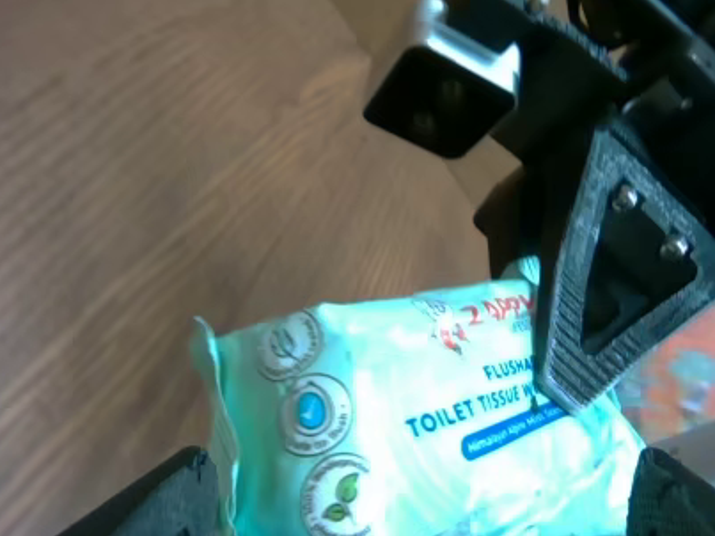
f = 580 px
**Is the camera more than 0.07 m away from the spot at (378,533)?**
Yes

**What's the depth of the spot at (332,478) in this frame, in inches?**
3.9 in

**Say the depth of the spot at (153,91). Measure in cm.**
47.3 cm

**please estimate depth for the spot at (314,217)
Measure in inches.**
22.6 in

